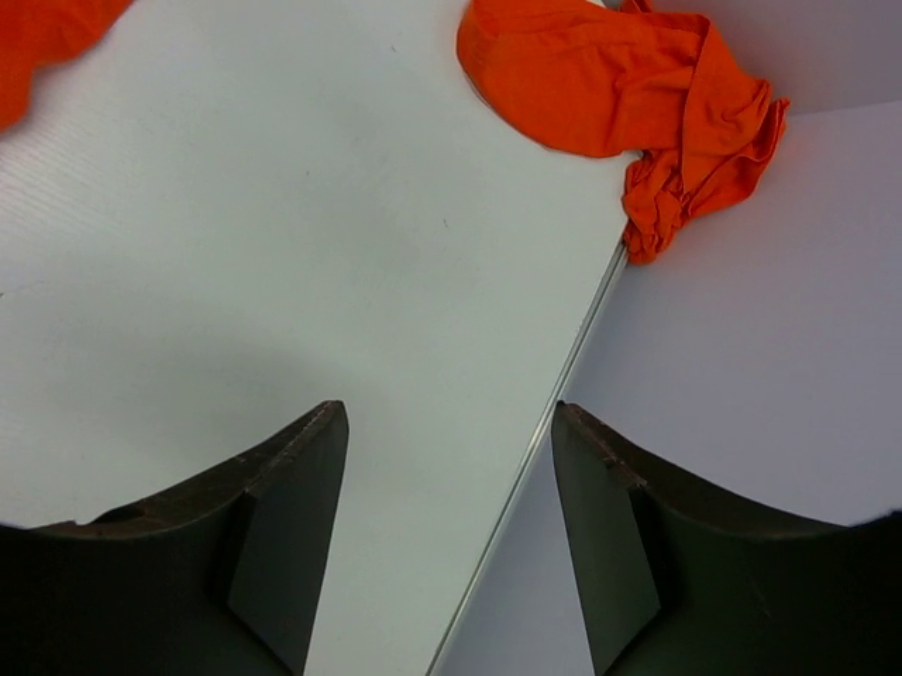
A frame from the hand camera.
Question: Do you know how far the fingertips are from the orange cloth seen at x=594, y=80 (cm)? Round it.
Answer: 40 centimeters.

